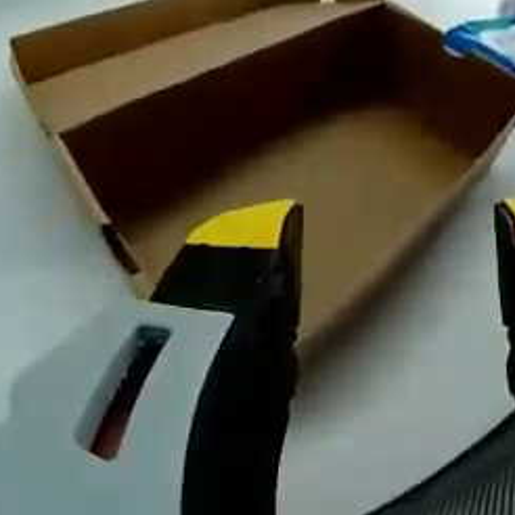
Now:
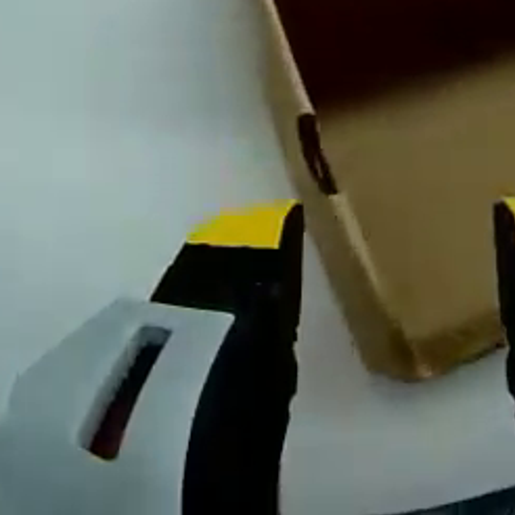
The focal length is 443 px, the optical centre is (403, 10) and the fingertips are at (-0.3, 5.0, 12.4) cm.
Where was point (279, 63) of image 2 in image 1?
[82, 198]
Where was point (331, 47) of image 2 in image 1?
[124, 170]
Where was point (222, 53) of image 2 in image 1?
[43, 196]
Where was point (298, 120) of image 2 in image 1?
[102, 228]
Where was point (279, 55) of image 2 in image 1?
[81, 191]
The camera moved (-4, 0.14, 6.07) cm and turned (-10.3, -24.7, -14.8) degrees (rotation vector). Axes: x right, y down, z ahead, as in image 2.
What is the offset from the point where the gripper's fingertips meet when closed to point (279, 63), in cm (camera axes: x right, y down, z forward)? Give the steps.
Match in image 1: (82, 198)
Lens distortion: too large to triangulate
Depth by eye ≈ 15.7 cm
Right of the camera ≈ -4.5 cm
Down from the camera ≈ 2.0 cm
From the fingertips = (right, down, depth) - fingertips = (-4.5, 2.0, 15.7) - (-0.3, 5.0, 12.4) = (-4.2, -3.0, 3.3) cm
Between the fingers? no
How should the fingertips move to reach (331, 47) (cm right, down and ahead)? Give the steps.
Match in image 1: (124, 170)
Lens distortion: too large to triangulate
Depth by eye ≈ 23.5 cm
Right of the camera = (x - centre x) × depth / focal length = (331 - 403) × 23.5 / 443 = -3.8 cm
Down from the camera = (y - centre y) × depth / focal length = (47 - 10) × 23.5 / 443 = 2.0 cm
From the fingertips = (right, down, depth) - fingertips = (-3.8, 2.0, 23.5) - (-0.3, 5.0, 12.4) = (-3.5, -3.0, 11.1) cm
Between the fingers? no
